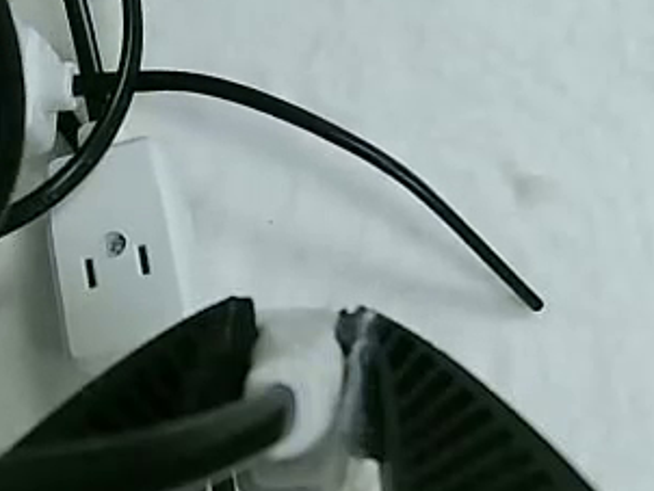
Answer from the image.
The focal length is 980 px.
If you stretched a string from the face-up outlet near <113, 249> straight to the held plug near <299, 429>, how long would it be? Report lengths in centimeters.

10.5 cm

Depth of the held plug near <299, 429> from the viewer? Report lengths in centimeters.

12.2 cm

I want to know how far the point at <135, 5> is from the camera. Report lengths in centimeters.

24.7 cm

